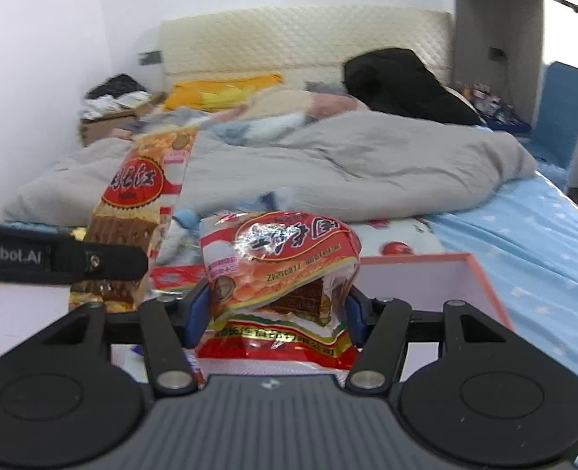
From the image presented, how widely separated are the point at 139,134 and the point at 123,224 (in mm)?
1215

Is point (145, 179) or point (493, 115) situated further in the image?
point (493, 115)

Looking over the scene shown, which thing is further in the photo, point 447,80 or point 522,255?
point 447,80

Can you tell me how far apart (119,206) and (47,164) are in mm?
1709

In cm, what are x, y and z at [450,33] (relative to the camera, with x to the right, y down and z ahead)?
(101.8, -120.6, 156.8)

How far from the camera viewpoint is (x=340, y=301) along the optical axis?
123mm

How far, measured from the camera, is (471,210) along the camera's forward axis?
720 millimetres

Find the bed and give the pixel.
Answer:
(556, 242)

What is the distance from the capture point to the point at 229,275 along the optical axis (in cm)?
13.0

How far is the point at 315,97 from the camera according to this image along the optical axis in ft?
3.640

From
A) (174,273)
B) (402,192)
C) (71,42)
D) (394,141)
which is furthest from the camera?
(71,42)

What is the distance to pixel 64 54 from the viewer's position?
4.474ft

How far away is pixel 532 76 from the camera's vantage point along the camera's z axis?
1.342 metres

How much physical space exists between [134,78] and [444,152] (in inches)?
80.95

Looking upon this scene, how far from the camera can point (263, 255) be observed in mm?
134

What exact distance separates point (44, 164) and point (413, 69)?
70.41 inches

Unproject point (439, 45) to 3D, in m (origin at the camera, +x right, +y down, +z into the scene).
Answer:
(0.943, -1.127, 1.618)

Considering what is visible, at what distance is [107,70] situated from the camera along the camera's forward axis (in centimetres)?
183.8
